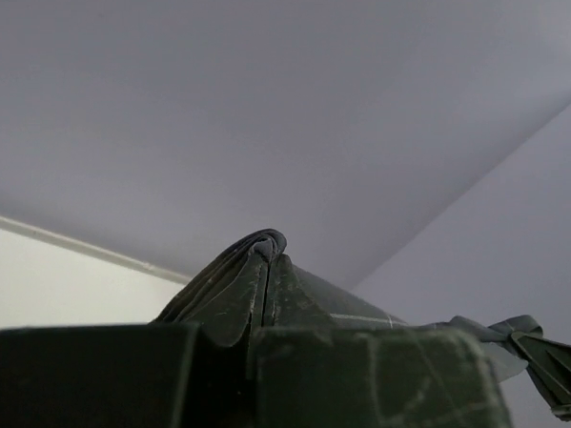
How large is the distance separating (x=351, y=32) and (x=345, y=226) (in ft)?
1.397

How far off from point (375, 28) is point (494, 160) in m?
0.502

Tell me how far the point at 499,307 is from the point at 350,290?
0.379m

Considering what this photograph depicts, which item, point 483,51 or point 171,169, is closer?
point 171,169

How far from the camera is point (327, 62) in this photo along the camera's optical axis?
61.2cm

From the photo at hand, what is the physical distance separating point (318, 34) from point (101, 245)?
20.88 inches

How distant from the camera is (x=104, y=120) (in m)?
0.557

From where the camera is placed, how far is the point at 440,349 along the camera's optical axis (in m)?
0.033

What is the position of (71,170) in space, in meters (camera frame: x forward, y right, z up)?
(0.587, -0.337, 0.069)

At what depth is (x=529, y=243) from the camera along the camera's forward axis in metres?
0.802

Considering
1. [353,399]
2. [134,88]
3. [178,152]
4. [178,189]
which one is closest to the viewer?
[353,399]

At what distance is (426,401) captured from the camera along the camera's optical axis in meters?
0.030

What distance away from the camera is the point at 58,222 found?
0.634 metres

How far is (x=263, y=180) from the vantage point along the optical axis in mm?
720

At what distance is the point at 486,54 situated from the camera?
0.699 meters

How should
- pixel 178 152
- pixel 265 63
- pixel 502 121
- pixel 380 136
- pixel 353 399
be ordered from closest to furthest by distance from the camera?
pixel 353 399, pixel 265 63, pixel 178 152, pixel 380 136, pixel 502 121

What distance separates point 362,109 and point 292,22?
0.211 meters

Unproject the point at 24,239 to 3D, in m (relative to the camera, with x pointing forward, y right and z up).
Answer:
(0.591, -0.418, -0.041)

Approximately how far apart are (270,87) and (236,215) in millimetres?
265

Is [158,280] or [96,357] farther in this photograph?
[158,280]

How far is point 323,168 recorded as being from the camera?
0.748m

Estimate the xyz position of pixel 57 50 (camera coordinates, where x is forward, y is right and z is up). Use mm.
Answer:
(486, -297, 213)

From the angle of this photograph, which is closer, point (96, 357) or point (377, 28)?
point (96, 357)
